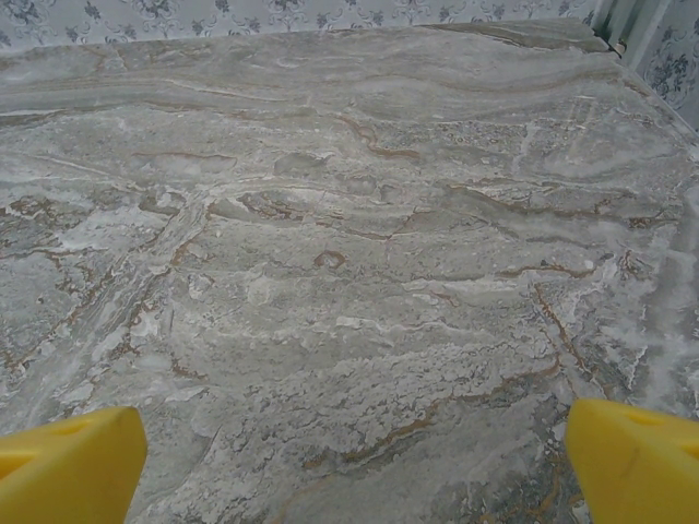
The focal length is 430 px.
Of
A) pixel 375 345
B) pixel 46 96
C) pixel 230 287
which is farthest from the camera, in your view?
pixel 46 96

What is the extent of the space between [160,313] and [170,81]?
216mm

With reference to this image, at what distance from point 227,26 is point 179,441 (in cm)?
37.7

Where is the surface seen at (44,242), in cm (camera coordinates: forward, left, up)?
(22.1, 16.0, 1.0)

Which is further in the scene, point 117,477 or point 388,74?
point 388,74

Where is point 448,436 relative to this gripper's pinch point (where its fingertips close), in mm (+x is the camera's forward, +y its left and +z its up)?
(62, -35, -28)

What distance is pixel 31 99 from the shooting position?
312 mm

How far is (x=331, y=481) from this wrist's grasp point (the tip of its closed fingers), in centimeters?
6.7

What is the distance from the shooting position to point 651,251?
20.8cm

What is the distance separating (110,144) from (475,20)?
0.341 metres

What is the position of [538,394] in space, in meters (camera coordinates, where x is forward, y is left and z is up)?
(0.164, -0.073, -0.051)

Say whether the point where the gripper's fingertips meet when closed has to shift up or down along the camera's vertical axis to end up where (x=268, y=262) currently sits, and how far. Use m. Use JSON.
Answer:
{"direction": "up", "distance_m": 0.035}

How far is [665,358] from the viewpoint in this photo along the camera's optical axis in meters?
0.172

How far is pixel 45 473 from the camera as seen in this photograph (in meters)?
0.066

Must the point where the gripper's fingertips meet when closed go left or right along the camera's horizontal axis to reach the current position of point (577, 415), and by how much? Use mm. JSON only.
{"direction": "right", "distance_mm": 47}

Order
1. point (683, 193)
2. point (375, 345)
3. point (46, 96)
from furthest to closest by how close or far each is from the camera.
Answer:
point (46, 96) > point (683, 193) > point (375, 345)

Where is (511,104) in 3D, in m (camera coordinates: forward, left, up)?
(0.293, -0.111, 0.109)

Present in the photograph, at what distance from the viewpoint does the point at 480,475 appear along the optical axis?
0.481ft

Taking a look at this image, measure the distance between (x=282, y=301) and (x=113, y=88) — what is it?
245 mm

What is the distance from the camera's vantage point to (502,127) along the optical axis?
0.276 metres

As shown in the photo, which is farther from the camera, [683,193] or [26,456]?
[683,193]

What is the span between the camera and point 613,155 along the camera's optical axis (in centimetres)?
25.6

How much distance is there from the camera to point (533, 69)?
324mm

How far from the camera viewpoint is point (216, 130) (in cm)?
28.1

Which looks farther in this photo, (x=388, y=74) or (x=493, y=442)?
(x=388, y=74)

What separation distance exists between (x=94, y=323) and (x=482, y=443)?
17.0 cm

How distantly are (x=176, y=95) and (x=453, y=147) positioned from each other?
0.672 feet
